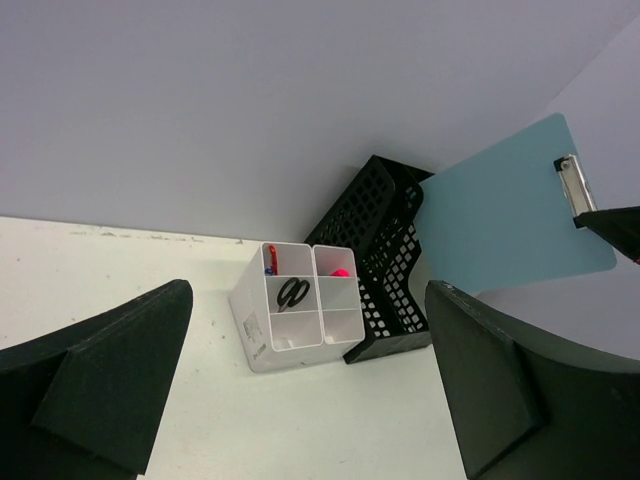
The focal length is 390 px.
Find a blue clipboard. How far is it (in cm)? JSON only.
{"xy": [496, 227], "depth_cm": 61.1}
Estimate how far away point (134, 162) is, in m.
0.538
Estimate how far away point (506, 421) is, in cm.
8.5
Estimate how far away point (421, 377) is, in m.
0.787
